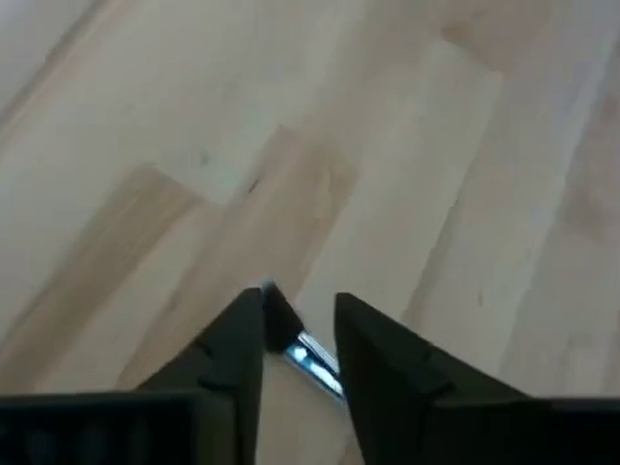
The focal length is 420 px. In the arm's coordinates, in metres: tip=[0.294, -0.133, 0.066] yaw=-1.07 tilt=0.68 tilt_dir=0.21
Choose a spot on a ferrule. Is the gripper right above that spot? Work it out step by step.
Ferrule: at (310, 362)
Where the gripper would land: (256, 328)
Gap right in the picture ≈ 0.020 m
Gap up in the picture ≈ -0.013 m
Picture right, in the arm's axes = (cos(yaw), sin(yaw)) = (cos(-1.07), sin(-1.07)) = (0.480, -0.877)
Picture up, in the arm's axes = (-sin(yaw), cos(yaw)) = (0.877, 0.480)
Move = gap right × picture right + gap up × picture up = 0.020 × (0.480, -0.877) + (-0.013) × (0.877, 0.480) = (-0.002, -0.024) m
New position = tip + move = (0.294, -0.133) + (-0.002, -0.024) = (0.292, -0.157) m
Length of the move = √((-0.002)² + (-0.024)²) = 0.024 m
Lined up (within 0.02 m)? 0.024 ≥ 0.02, so no
